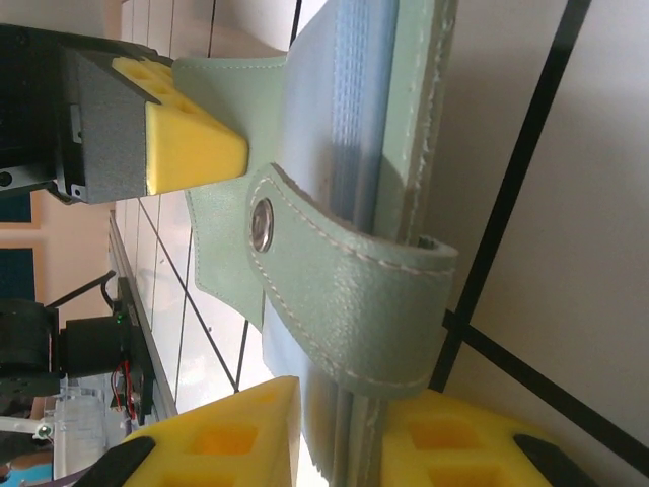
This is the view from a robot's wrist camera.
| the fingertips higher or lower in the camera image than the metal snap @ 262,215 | lower |
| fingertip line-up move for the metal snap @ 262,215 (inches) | left: 0.6; up: 1.6 |
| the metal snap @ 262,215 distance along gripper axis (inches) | 0.4 |
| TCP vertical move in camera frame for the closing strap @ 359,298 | up |
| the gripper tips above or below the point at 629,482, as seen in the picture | above |
